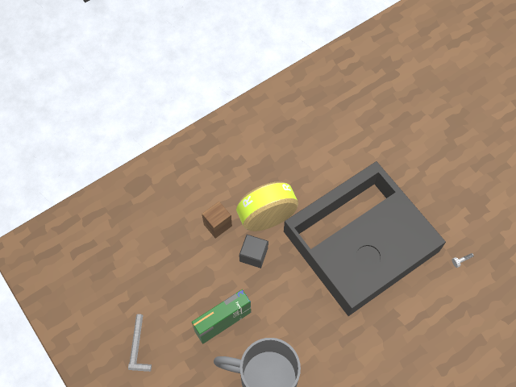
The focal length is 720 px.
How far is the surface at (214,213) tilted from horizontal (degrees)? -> about 0 deg
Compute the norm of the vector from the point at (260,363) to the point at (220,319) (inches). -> about 3 in
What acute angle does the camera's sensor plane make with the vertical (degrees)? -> about 66 deg
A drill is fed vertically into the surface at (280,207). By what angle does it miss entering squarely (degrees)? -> about 89 deg
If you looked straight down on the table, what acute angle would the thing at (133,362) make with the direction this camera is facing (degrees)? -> about 4 deg
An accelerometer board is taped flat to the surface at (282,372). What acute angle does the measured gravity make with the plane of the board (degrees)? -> about 90 deg
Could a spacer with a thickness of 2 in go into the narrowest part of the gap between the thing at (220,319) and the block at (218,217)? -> yes
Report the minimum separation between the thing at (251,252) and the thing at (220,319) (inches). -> about 2 in
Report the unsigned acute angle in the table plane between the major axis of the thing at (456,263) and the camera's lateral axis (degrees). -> about 25 deg
